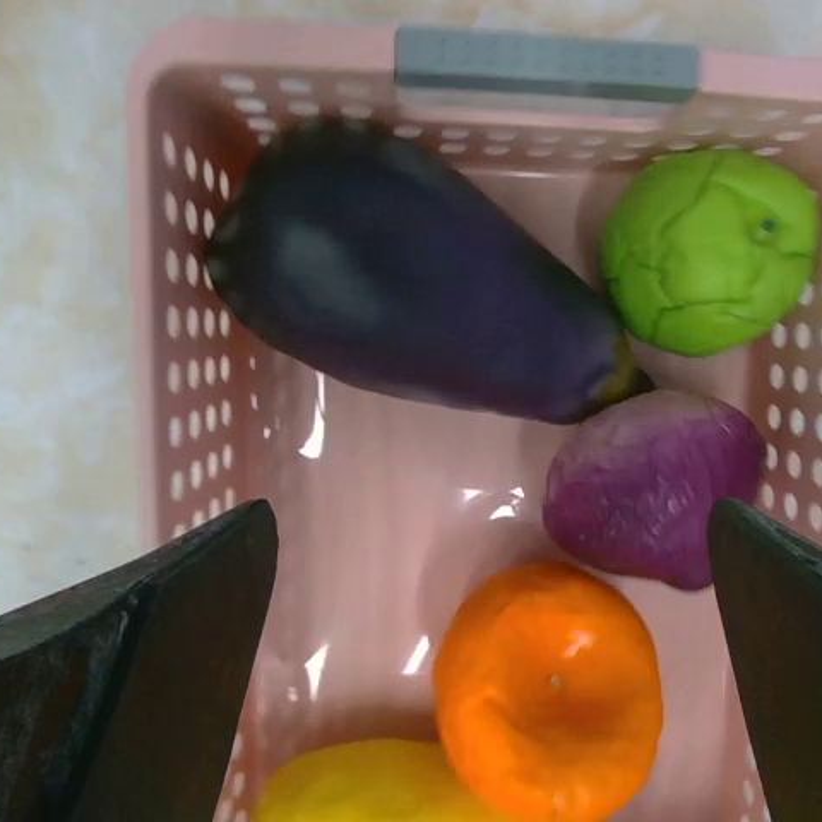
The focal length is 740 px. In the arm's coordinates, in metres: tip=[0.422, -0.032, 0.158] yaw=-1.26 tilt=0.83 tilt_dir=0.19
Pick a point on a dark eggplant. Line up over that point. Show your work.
Dark eggplant: pixel (375, 269)
Where the gripper would land: (449, 452)
Error right in the picture ≈ -0.025 m
Error up in the picture ≈ 0.057 m
Picture right, in the arm's axes = (cos(yaw), sin(yaw)) = (cos(-1.26), sin(-1.26)) = (0.306, -0.952)
Picture up, in the arm's axes = (-sin(yaw), cos(yaw)) = (0.952, 0.306)
Move = error right · picture right + error up · picture up = -0.025 · (0.306, -0.952) + 0.057 · (0.952, 0.306) = (0.047, 0.041) m
Target = tip + move = (0.422, -0.032) + (0.047, 0.041) = (0.469, 0.009) m
Length of the move = √(0.047² + 0.041²) = 0.062 m
Lined up already (within 0.02 m)? 0.062 ≥ 0.02, so no
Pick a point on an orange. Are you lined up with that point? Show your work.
Orange: pixel (548, 680)
Where the gripper would land: (449, 452)
Error right in the picture ≈ 0.028 m
Error up in the picture ≈ -0.066 m
Picture right, in the arm's axes = (cos(yaw), sin(yaw)) = (cos(-1.26), sin(-1.26)) = (0.306, -0.952)
Picture up, in the arm's axes = (-sin(yaw), cos(yaw)) = (0.952, 0.306)
Move = error right · picture right + error up · picture up = 0.028 · (0.306, -0.952) + (-0.066) · (0.952, 0.306) = (-0.054, -0.047) m
Target = tip + move = (0.422, -0.032) + (-0.054, -0.047) = (0.368, -0.079) m
Length of the move = √((-0.054)² + (-0.047)²) = 0.072 m
Lined up (within 0.02 m)? 0.072 ≥ 0.02, so no
